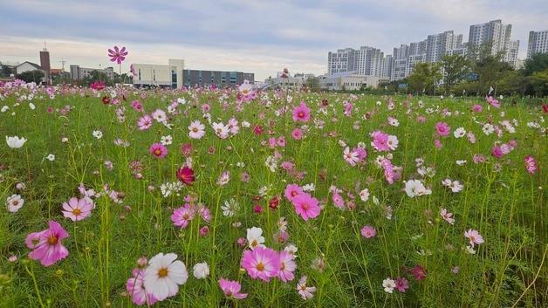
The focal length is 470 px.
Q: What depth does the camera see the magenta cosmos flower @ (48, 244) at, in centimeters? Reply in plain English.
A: The magenta cosmos flower @ (48, 244) sits 70.9 centimeters from the camera.
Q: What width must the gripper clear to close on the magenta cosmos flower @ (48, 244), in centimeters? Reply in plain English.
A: The physical width of the magenta cosmos flower @ (48, 244) comes out to 6.4 centimeters.
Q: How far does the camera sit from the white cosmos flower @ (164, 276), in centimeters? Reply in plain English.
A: Along the camera's viewing axis, the white cosmos flower @ (164, 276) is 70.6 centimeters out.
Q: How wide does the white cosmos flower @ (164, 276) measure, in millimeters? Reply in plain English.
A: A grasp on the white cosmos flower @ (164, 276) requires a jaw opening of about 71 millimeters.
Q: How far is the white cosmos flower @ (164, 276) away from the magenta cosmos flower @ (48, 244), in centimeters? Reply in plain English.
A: The vector from the white cosmos flower @ (164, 276) to the magenta cosmos flower @ (48, 244) has a length of 18.2 centimeters.
